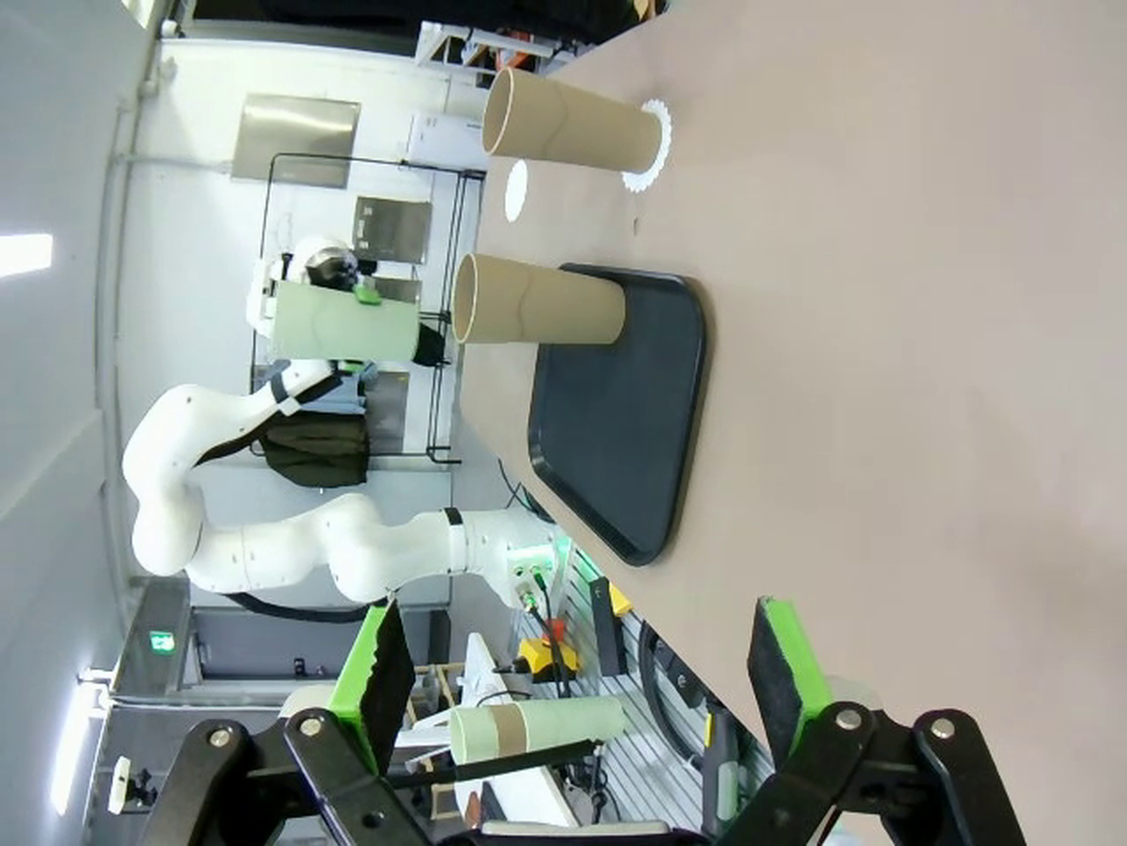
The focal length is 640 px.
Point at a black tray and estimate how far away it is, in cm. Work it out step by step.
Position in the image: (611, 415)
Edges: (593, 529), (635, 272)
Apparent span = √((635 - 593)² + (529 - 272)²) = 260 px
True span ≈ 26.3 cm
Distance from the camera = focal length · true span / apparent span = 640 · 26.3 / 260 = 64.7 cm
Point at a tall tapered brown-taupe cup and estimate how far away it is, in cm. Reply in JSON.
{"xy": [541, 118], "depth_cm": 50.7}
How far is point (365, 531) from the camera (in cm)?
97.9
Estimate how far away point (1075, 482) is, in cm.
22.9
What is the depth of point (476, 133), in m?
3.955
